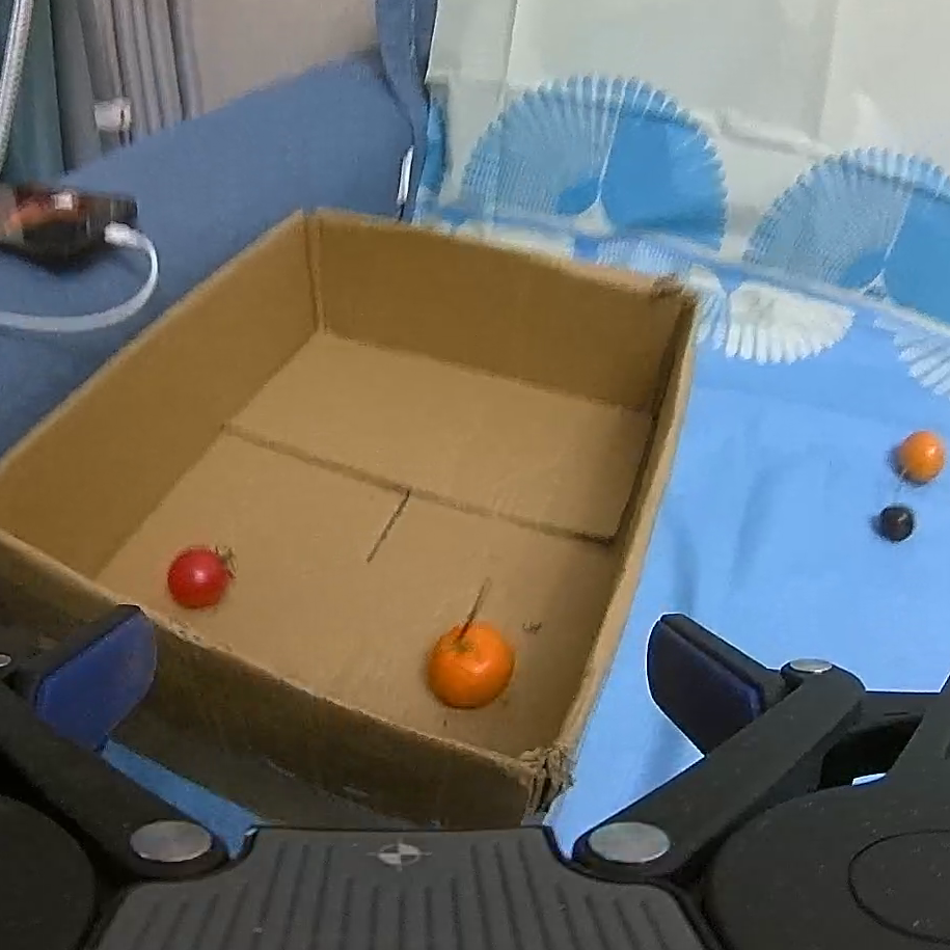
**If the image's left-right axis were kept as is, which side of the small orange at (469, 663) would the red tomato at (198, 579) be on: left or right?**
left

**If the red tomato at (198, 579) and the small orange at (469, 663) swapped places, which way would the red tomato at (198, 579) have to move across the image, left or right?**
right

